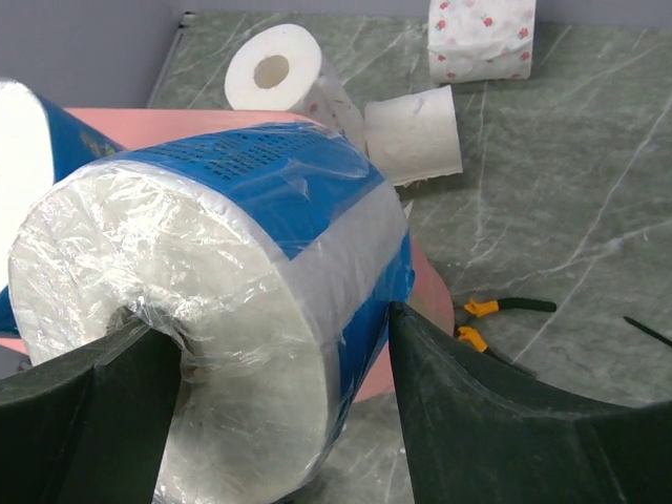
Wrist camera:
Say how far the spot at pixel (23, 74) is from the spot at pixel (109, 374). Report lengths in m. Reply in plain English.
The spot at pixel (23, 74) and the spot at pixel (109, 374) are 0.75 metres apart.

Say how far the spot at pixel (553, 277) is from the spot at pixel (400, 171). Report lengths in m. Reply in plain English.
The spot at pixel (553, 277) and the spot at pixel (400, 171) are 0.21 metres apart.

Say how far the spot at pixel (630, 190) is from the spot at pixel (339, 196). Report lengths in m. Reply in plain English.
The spot at pixel (630, 190) and the spot at pixel (339, 196) are 0.52 metres apart.

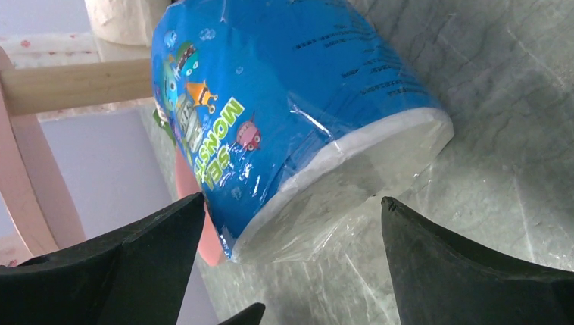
Say how far the spot at pixel (101, 174) is from the spot at pixel (444, 204). Report lengths in m. Reply in plain English.
The spot at pixel (101, 174) and the spot at pixel (444, 204) are 0.88 metres apart.

Say how far the spot at pixel (266, 133) is from the spot at pixel (241, 245). Report lengths in m. Reply in plain English.
The spot at pixel (266, 133) and the spot at pixel (241, 245) are 0.04 metres apart.

Say how far the spot at pixel (160, 57) is from the spot at pixel (101, 268). Report lengths in m. Reply in plain English.
The spot at pixel (160, 57) and the spot at pixel (101, 268) are 0.09 metres apart.

